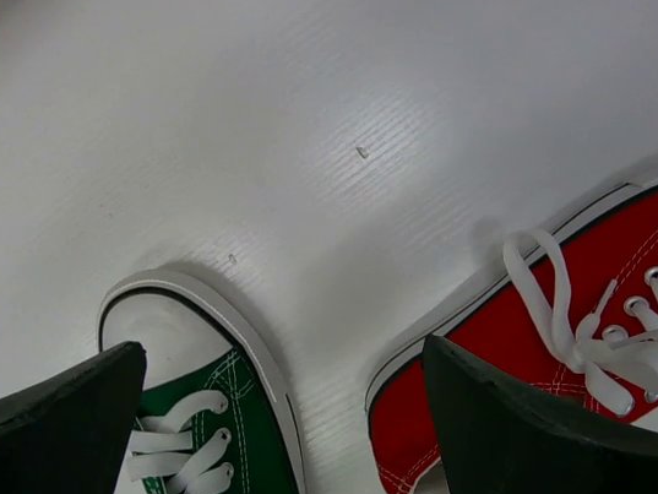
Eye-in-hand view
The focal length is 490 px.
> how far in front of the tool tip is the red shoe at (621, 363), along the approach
Looks like 0.5 inches.
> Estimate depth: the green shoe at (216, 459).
The green shoe at (216, 459) sits about 9.3 inches away.
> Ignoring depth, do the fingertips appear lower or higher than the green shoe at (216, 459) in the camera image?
In the camera image, the fingertips appear higher than the green shoe at (216, 459).
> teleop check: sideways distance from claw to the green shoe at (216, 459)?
From here, 1.4 inches left.
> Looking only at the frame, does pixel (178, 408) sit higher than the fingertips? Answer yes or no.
No.
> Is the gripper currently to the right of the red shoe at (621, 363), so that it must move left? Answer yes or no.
No.
